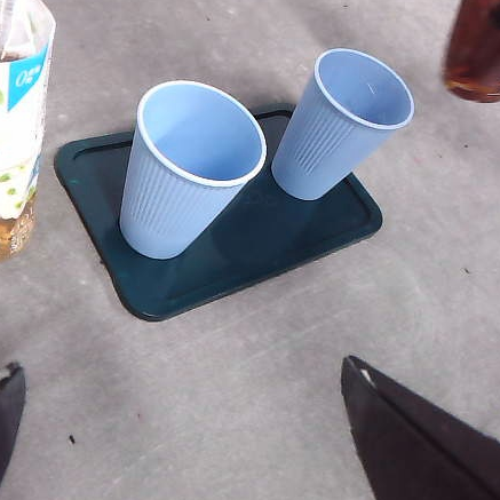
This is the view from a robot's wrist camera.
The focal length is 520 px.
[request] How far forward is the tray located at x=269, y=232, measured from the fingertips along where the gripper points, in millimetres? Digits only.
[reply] 309
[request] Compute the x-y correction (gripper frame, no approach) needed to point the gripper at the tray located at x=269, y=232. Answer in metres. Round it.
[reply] right: 0.07, then down: 0.07
